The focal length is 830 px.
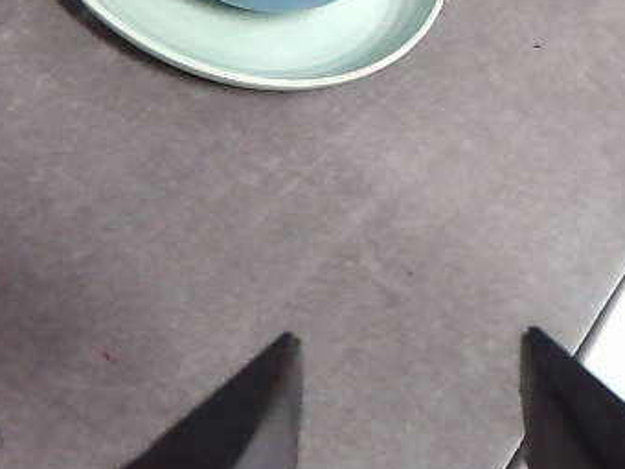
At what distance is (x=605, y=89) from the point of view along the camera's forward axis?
1.467ft

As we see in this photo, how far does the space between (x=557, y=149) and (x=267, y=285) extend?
17.4cm

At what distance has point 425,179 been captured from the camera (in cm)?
39.1

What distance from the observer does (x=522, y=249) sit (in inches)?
15.41

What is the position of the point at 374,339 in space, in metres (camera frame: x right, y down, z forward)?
(0.026, 0.044, 0.354)

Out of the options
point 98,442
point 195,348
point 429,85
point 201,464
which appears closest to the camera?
point 201,464

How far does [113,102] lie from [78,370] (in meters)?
0.113

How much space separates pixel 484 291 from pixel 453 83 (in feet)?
0.366

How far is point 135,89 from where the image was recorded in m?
0.366

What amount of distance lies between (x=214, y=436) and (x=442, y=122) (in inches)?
13.00

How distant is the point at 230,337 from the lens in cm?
33.8

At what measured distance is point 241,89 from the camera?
0.383 m

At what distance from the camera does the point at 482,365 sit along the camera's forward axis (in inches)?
14.30

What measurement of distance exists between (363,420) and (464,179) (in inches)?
4.97

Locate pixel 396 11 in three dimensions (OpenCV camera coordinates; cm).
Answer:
(4.2, -11.4, 41.8)

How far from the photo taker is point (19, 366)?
0.313 metres

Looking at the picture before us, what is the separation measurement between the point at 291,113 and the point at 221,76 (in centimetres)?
4.2

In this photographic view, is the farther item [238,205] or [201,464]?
[238,205]

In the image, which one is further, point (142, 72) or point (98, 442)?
point (142, 72)

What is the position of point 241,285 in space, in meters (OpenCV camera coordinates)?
(-0.028, 0.020, 0.347)

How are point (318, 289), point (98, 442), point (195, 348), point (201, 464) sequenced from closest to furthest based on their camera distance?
point (201, 464)
point (98, 442)
point (195, 348)
point (318, 289)

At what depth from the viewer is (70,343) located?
1.051 feet

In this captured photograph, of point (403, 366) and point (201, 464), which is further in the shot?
point (403, 366)
